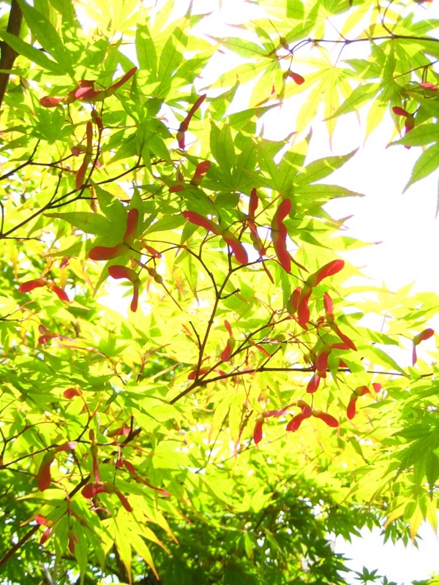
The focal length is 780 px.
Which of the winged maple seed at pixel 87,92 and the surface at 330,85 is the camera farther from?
surface at 330,85
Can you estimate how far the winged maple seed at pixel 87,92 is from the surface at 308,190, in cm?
8.6
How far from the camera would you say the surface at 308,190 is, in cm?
27.7
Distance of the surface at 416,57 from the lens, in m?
0.318
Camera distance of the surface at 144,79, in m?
0.291
